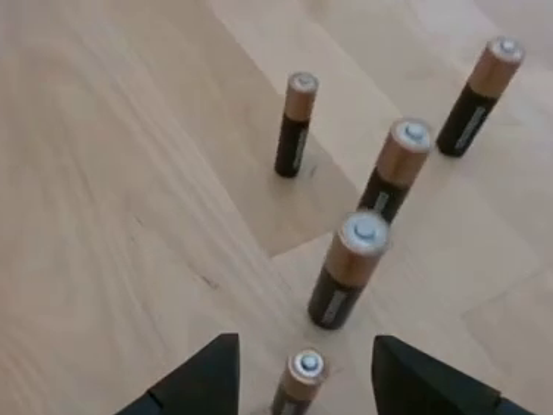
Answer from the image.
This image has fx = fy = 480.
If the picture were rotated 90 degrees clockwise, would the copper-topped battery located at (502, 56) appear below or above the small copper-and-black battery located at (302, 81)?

below

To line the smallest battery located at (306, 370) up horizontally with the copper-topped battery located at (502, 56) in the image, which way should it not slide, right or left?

left

